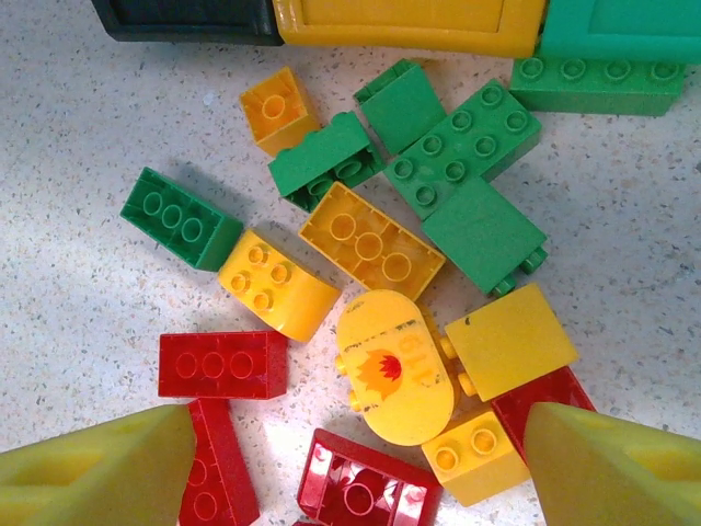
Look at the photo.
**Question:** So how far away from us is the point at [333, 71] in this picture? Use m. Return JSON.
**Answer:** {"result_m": 0.235}

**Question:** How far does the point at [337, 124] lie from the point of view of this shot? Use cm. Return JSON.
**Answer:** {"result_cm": 19.5}

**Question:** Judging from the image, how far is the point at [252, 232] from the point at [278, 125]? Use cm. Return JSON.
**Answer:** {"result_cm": 5.7}

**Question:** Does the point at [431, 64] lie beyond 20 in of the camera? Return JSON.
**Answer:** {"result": false}

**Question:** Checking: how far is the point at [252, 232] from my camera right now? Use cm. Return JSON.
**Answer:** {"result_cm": 21.8}

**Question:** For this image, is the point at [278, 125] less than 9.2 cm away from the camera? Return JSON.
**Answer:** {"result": false}

